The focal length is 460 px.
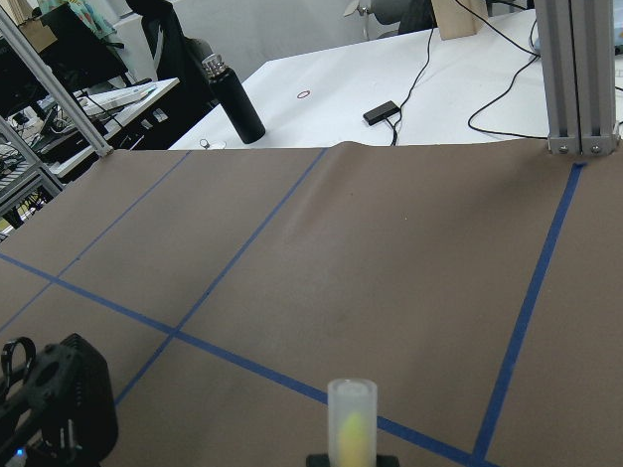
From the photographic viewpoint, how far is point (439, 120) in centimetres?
91.8

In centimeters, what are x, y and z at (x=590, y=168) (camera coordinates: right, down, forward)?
(31.1, -7.2, 50.8)

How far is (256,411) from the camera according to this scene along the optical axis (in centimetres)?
45.9

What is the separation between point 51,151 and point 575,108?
75.23 inches

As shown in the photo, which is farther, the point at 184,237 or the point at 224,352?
the point at 184,237

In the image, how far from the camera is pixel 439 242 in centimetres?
52.3

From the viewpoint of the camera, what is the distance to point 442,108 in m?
0.946

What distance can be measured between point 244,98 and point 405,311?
0.852m

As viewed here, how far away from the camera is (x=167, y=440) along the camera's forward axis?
18.86 inches

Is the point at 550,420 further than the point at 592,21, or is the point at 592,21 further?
the point at 592,21

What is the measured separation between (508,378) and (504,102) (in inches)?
25.55

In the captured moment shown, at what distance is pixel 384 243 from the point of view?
0.562 metres

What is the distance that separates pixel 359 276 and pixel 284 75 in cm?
114.2

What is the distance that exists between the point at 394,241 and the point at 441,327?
5.57 inches

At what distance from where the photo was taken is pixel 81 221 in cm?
102.3

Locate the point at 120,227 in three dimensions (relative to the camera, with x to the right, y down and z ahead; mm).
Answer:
(-378, -13, 909)

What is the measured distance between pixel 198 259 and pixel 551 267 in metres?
0.487

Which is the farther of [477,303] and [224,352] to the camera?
[224,352]

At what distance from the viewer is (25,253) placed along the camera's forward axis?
101.9 cm

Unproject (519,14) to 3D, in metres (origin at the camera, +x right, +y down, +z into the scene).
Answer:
(0.513, -0.541, 1.127)

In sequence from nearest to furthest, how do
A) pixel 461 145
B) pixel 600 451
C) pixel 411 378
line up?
1. pixel 600 451
2. pixel 411 378
3. pixel 461 145

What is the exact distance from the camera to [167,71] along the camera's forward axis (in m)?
2.407

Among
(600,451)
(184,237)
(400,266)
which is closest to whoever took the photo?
(600,451)
